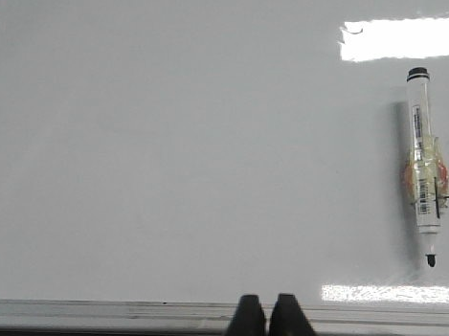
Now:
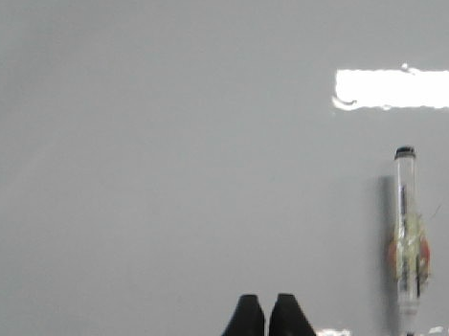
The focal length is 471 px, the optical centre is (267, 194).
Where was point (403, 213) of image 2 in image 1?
[418, 136]
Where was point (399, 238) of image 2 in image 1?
[415, 161]
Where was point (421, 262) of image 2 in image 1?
[440, 184]
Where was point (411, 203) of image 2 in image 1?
[426, 125]
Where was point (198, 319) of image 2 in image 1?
[213, 253]
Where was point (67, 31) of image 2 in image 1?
out of view
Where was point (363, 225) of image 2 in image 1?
[376, 151]
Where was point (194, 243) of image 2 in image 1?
[204, 179]
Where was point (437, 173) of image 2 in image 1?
out of view
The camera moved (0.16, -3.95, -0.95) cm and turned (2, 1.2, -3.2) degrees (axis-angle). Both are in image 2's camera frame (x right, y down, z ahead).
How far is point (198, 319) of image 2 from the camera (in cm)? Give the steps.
In image 1: (213, 253)
Lens distortion: small
Corrected for the turn = (213, 253) rotated by (-2, -1.2, 3.2) degrees = (199, 267)
Disparity in y = 267 - 319 = -52 px
Pixels from centre = 267 - 194 = 73 px
Depth = (focal length * move down - pixels from centre * move ahead) / disparity = (471 * (-3.95) - 73 * (-0.95)) / (-52) = (-1860.45 - (-69.35)) / (-52) = -1791.1 / (-52) = 34.4 cm
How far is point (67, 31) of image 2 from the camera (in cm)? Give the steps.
In image 1: out of view, so can't triangulate
Depth by eye ≈ 43.3 cm
